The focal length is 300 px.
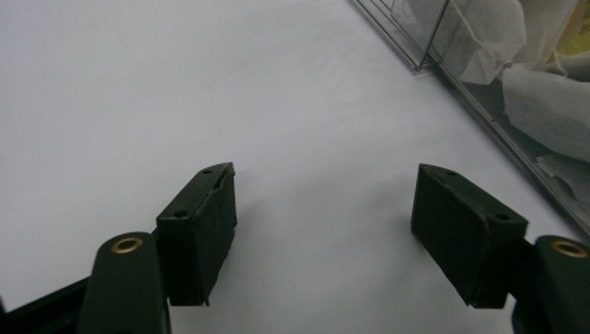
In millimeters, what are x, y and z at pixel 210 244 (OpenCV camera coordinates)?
(-21, 19, 74)

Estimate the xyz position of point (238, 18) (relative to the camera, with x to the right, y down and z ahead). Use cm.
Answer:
(-3.2, -8.5, 17.1)

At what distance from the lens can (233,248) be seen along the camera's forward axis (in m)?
0.106

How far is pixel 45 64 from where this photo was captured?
0.156 metres

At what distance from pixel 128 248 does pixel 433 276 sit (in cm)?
9.1

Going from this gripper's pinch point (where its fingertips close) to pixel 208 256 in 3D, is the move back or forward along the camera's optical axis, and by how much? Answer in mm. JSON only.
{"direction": "back", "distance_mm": 42}

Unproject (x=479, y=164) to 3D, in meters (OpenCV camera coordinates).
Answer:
(0.074, -0.001, 0.120)

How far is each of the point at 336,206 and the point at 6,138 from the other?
14.7 cm

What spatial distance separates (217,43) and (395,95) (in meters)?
0.096

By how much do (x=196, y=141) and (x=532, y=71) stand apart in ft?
0.416

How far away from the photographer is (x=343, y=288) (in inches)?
3.88

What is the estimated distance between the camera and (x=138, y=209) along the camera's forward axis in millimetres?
114

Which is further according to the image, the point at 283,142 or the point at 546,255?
the point at 283,142

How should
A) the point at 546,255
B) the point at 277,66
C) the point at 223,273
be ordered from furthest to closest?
the point at 277,66, the point at 223,273, the point at 546,255

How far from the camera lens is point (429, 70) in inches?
5.73

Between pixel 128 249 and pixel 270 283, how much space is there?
51mm

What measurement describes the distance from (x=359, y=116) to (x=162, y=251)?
0.098 m

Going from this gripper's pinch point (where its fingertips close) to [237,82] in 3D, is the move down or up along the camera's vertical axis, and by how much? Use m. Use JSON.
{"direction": "up", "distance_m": 0.048}

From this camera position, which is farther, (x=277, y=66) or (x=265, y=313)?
(x=277, y=66)

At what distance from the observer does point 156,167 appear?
0.123 meters

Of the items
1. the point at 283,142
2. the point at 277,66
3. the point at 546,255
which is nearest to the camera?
the point at 546,255

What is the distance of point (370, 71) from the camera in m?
0.148

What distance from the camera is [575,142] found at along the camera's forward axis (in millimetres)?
94

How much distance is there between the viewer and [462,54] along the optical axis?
123mm

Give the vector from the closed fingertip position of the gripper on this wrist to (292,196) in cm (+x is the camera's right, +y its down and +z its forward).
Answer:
(-1.0, 0.4, 0.2)

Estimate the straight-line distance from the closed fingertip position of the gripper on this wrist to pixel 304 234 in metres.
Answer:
0.019

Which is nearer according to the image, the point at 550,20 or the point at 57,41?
the point at 550,20
